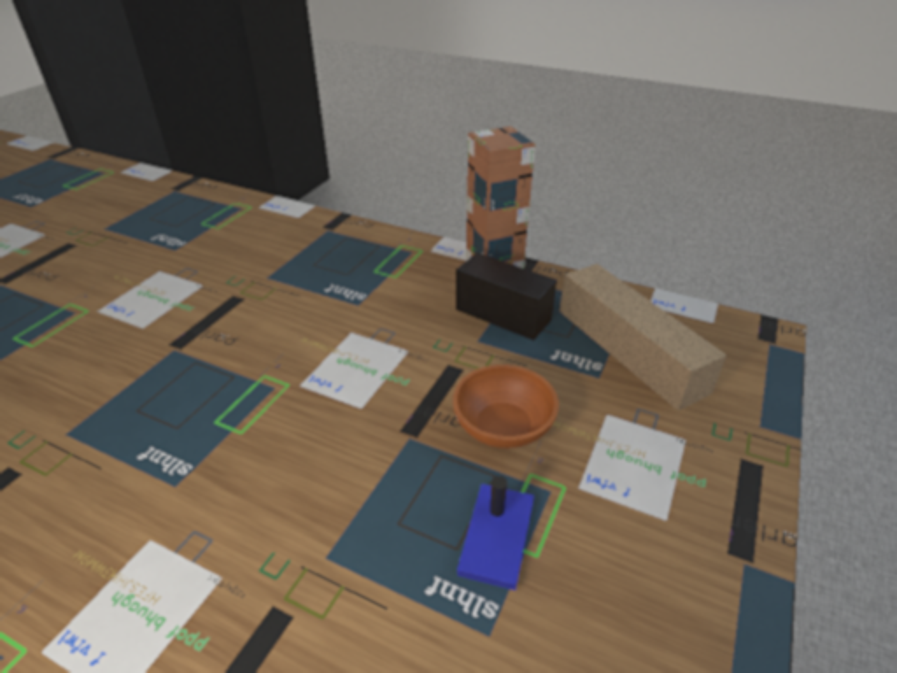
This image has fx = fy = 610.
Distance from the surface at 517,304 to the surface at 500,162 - 0.162 m
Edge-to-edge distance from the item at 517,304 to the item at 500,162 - 0.024 m
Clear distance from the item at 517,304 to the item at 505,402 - 0.085 m
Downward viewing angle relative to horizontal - 39°
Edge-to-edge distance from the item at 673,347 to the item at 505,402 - 0.111 m
